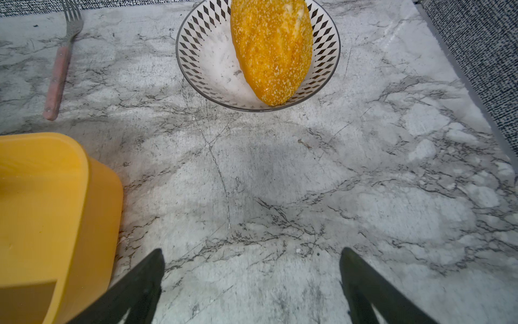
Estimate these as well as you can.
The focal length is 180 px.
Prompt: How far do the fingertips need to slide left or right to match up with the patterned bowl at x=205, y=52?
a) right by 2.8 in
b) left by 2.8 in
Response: b) left by 2.8 in

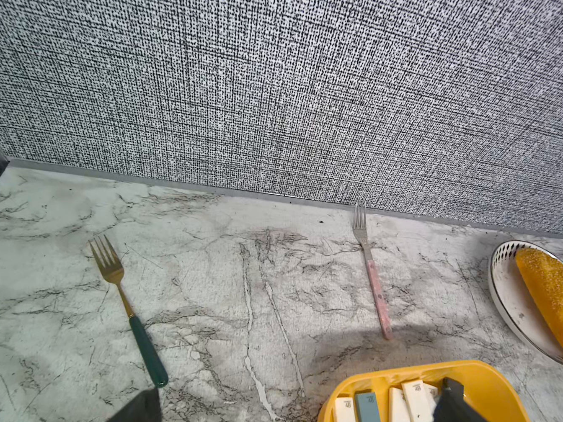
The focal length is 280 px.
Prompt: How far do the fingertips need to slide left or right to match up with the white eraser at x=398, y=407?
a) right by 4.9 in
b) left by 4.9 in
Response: a) right by 4.9 in

